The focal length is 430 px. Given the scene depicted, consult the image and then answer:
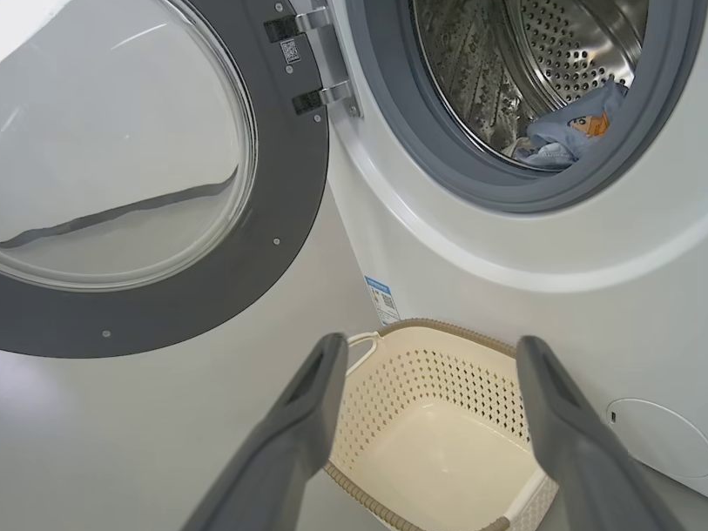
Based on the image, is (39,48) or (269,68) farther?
(269,68)

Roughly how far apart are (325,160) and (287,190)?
2.22 inches

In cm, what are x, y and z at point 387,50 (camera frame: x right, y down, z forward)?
(3.6, -22.6, 44.5)

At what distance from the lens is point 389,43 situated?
44.3 cm

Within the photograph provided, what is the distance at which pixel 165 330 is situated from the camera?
0.51 metres

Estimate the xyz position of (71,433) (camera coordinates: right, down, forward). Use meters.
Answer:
(-0.488, 0.293, 0.792)

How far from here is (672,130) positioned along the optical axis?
0.25 meters

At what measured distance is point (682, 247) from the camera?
0.852ft

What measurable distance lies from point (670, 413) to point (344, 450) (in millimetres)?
371

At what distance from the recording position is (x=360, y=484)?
1.717ft

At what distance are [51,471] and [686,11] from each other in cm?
96.1

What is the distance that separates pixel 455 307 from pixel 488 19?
0.40 m

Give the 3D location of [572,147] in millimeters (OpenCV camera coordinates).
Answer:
(215, -117, 393)

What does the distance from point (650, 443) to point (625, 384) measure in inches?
2.90

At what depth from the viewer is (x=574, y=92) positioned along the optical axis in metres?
0.57

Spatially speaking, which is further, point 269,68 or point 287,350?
point 287,350

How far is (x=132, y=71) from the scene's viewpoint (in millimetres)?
401

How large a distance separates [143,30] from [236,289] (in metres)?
0.27

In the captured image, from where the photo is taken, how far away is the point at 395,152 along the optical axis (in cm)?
49.0

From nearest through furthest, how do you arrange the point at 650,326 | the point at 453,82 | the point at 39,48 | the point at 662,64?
the point at 662,64, the point at 650,326, the point at 39,48, the point at 453,82

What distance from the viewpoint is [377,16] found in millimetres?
424

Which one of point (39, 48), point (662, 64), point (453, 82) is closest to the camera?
point (662, 64)

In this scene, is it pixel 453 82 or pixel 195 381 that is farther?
pixel 195 381
